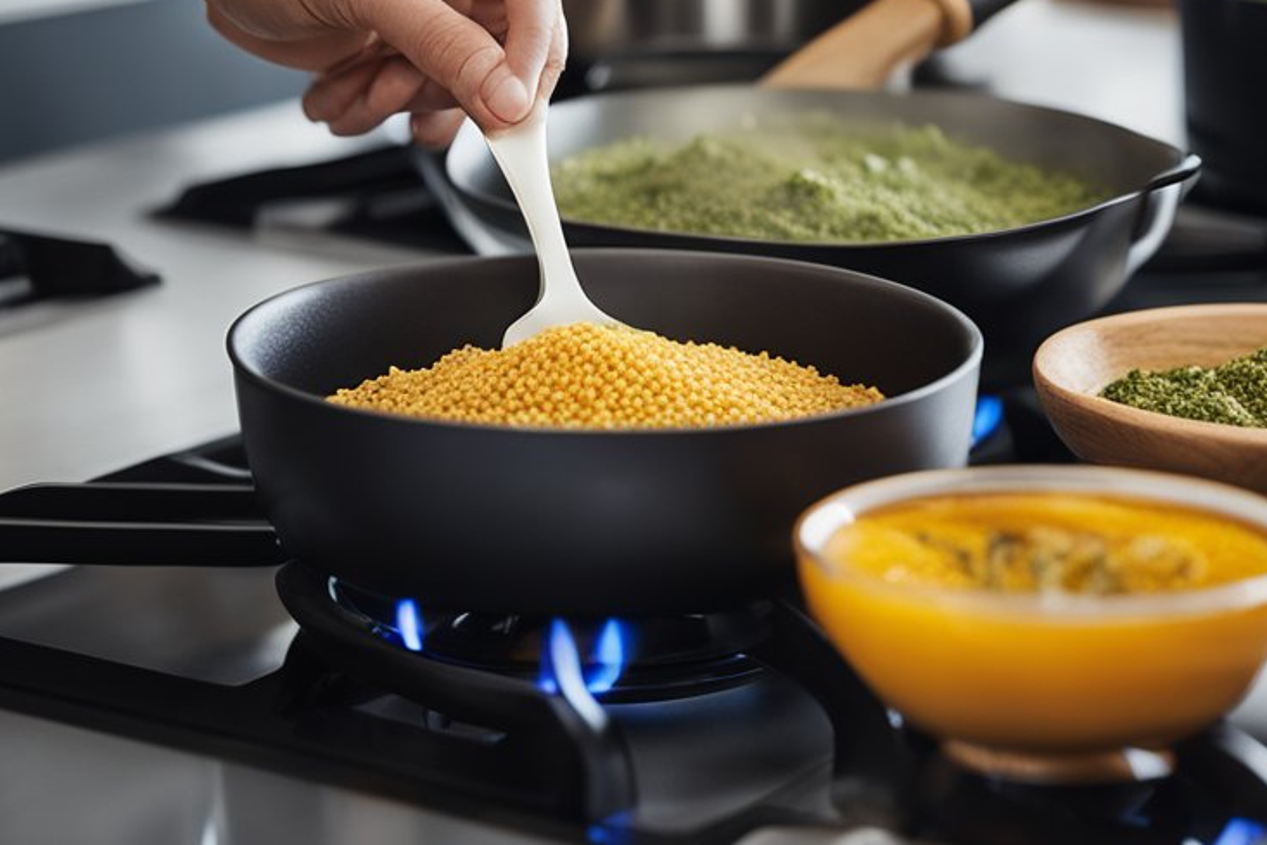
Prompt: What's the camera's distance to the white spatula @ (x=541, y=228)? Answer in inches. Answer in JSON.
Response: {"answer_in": 43.0}

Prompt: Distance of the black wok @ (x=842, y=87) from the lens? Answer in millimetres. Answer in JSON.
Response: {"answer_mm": 1424}

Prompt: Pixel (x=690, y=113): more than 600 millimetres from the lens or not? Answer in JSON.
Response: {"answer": true}

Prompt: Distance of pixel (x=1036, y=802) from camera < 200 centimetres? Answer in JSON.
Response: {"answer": true}

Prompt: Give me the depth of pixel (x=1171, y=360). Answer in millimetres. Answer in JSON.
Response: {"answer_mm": 1131}

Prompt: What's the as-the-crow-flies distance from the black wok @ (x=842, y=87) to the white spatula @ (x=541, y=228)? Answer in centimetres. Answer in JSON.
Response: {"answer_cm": 35.2}

